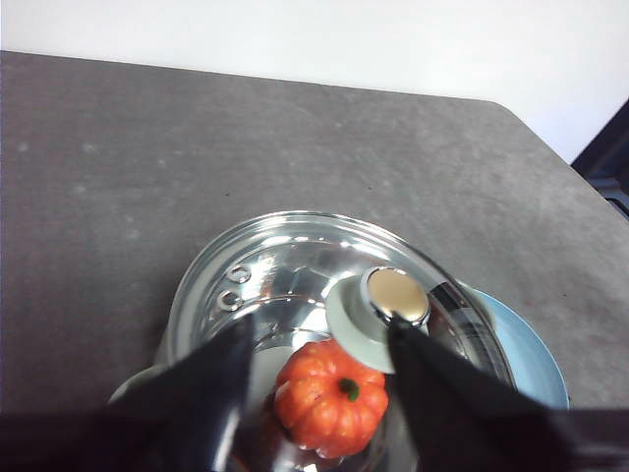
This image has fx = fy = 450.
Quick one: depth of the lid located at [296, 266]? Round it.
I'd say 36 cm.
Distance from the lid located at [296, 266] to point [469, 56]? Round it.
Roughly 82 cm.
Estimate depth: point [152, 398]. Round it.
That's 8 cm.
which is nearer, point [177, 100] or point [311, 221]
That would be point [311, 221].
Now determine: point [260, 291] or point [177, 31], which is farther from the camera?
The more distant is point [177, 31].
